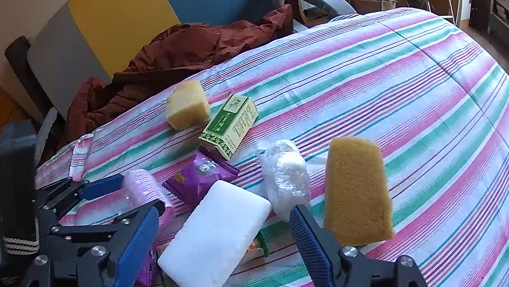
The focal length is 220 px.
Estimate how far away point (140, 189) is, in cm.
21.6
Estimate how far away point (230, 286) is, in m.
0.17
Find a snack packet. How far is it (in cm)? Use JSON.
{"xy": [189, 183], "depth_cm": 21.1}
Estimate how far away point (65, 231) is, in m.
0.13
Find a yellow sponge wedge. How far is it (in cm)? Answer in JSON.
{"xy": [358, 203], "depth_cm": 12.5}
